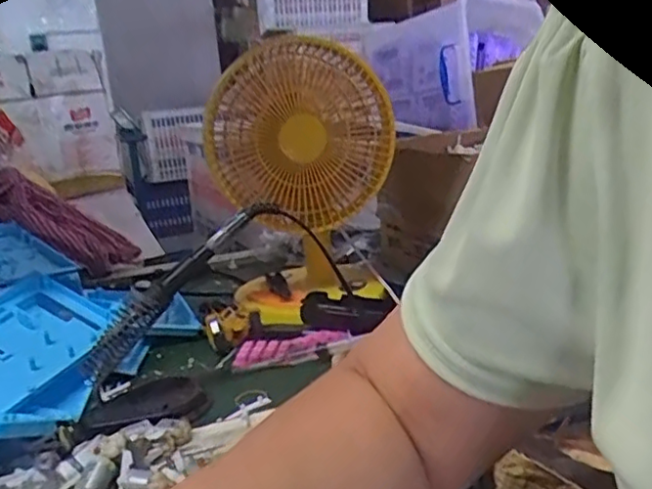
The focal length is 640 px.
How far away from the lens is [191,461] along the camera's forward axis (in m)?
0.48

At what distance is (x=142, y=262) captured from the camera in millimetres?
1092

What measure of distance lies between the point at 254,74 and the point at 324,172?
13.6cm

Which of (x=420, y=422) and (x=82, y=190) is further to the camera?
(x=82, y=190)

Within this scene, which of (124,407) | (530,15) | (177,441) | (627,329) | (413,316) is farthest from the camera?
(530,15)

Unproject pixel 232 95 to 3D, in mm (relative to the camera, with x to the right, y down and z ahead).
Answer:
(-107, -170, 732)

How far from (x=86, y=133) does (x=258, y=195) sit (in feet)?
4.47

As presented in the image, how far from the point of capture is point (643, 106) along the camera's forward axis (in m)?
0.23

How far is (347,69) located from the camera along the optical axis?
739 millimetres

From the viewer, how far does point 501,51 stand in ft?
7.23

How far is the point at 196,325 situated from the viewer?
2.491ft

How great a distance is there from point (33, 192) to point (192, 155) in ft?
3.00

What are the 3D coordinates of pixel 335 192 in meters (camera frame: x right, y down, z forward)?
(0.012, -0.062, 0.763)

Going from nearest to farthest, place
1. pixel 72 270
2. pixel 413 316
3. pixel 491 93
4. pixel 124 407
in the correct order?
pixel 413 316
pixel 124 407
pixel 72 270
pixel 491 93

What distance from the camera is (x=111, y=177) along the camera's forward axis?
2171mm

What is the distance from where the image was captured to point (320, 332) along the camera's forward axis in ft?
2.37

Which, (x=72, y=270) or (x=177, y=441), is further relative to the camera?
(x=72, y=270)

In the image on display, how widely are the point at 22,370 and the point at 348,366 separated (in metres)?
0.38

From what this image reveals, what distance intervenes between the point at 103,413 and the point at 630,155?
0.49m

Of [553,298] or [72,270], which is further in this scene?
[72,270]

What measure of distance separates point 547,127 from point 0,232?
36.19 inches

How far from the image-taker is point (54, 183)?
1766mm

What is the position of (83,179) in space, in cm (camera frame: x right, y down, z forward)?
(-72.1, -19.3, 190.7)
